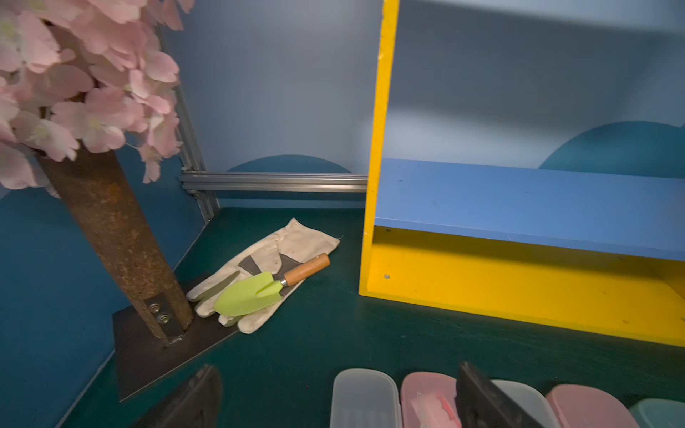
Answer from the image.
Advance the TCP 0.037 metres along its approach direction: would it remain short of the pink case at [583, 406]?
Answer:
yes
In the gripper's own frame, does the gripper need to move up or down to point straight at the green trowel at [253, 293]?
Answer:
Go down.
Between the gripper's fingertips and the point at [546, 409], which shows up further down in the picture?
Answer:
In the picture, the point at [546, 409] appears further down.
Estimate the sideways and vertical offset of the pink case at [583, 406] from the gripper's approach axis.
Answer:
You'd move 27.2 centimetres to the right and 19.0 centimetres down.
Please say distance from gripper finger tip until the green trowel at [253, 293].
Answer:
Approximately 31.1 centimetres.
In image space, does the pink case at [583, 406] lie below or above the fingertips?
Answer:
In the shot, the pink case at [583, 406] is below the fingertips.
